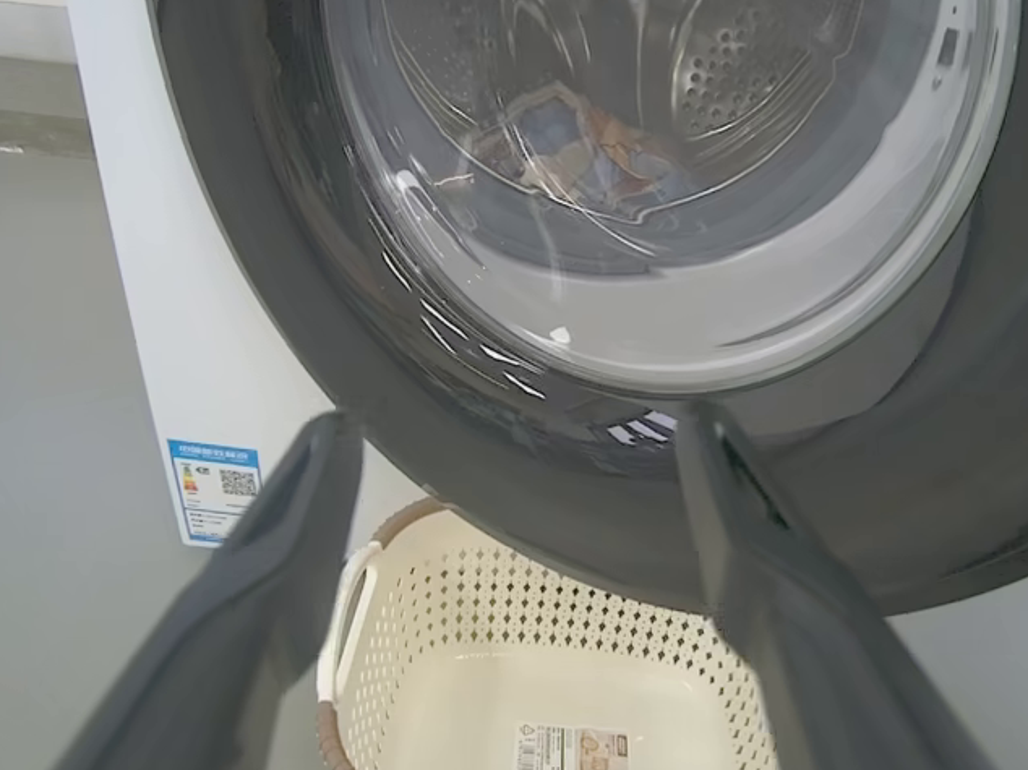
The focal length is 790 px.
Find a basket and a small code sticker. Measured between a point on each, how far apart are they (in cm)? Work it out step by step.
Basket: pixel (503, 675), depth ≈ 55.5 cm
Small code sticker: pixel (568, 756), depth ≈ 50.9 cm
Gap across the image ≈ 5.3 cm
Depth gap = 55.5 − 50.9 = 4.6 cm
Straight-line distance = √(gap across the image² + depth gap²) = √(5.3² + 4.6²) = 7.0 cm
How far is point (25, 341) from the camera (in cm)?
81.1
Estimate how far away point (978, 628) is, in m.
0.627
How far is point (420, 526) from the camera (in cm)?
51.1
